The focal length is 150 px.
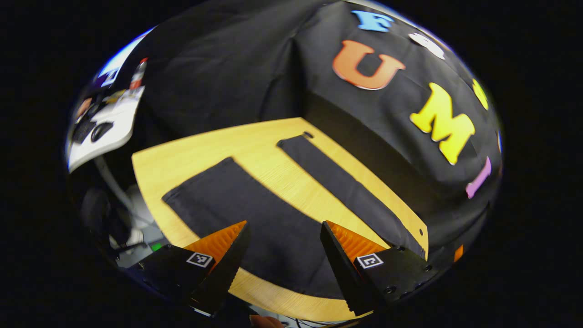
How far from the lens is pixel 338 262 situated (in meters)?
0.080

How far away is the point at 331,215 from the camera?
0.306 metres

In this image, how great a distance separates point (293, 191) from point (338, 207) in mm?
123

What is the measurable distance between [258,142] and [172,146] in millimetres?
249

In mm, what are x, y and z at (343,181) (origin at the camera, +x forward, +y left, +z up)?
(420, -160, -53)

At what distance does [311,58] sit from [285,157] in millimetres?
574

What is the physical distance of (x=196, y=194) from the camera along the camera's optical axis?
0.212 meters

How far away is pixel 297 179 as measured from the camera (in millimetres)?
356

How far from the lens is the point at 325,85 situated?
557 millimetres

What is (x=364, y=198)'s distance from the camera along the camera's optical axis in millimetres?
396

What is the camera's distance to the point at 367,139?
22.98 inches

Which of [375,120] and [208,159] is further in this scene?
[375,120]

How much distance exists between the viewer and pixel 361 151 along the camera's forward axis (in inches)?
24.52

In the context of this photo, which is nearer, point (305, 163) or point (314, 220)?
point (314, 220)

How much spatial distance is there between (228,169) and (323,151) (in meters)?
0.374

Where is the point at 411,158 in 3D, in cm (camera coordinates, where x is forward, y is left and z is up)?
(47.9, -53.7, 4.0)

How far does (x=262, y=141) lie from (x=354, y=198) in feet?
1.085

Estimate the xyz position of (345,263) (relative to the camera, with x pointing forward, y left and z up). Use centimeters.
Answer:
(6.9, -3.5, -7.0)

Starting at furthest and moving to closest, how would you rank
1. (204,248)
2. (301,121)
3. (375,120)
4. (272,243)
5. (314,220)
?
(301,121) → (375,120) → (314,220) → (272,243) → (204,248)

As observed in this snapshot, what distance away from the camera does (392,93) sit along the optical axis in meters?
0.428

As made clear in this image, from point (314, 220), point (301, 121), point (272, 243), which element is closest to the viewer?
point (272, 243)

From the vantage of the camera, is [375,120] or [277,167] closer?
[277,167]

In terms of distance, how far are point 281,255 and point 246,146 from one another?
31.3 centimetres
